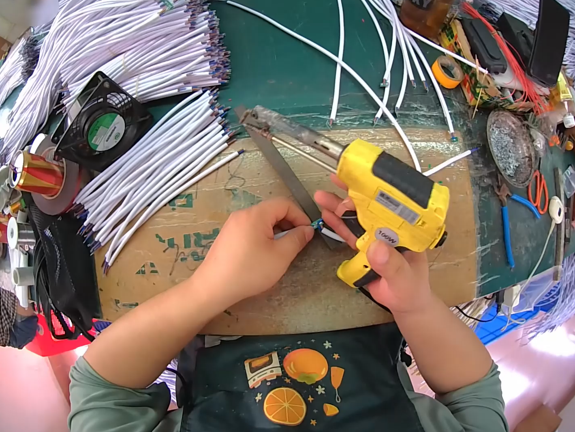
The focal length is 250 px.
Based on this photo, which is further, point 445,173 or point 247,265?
point 445,173

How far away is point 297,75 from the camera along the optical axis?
321mm

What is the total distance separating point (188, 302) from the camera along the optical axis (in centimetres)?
20.7

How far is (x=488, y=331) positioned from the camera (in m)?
0.810

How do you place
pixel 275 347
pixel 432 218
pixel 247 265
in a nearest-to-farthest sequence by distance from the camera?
pixel 432 218
pixel 247 265
pixel 275 347

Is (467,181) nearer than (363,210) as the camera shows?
No

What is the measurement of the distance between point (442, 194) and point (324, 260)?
0.614 ft

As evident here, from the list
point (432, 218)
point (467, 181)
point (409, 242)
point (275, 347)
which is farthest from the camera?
point (467, 181)

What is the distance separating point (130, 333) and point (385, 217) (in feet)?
0.847

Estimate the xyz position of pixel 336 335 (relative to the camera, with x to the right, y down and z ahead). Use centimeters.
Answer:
(6.2, 14.9, 28.4)

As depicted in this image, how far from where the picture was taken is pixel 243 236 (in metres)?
0.218

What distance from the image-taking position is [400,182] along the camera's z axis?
5.61 inches

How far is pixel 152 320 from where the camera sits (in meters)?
0.203

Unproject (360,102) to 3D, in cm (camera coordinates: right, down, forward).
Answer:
(10.4, -15.9, 31.8)

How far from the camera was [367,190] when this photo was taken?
16.2 cm

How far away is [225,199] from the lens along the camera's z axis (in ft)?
1.026

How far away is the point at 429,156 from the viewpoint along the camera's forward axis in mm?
305

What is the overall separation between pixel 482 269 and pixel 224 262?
0.372 meters

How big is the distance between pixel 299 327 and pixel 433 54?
0.491 m

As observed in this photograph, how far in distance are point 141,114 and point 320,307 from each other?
37.5cm

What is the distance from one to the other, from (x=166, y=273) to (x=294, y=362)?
0.204 metres

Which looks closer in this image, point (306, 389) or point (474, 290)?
point (306, 389)

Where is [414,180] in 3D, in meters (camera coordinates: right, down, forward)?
(0.081, -0.022, 0.143)
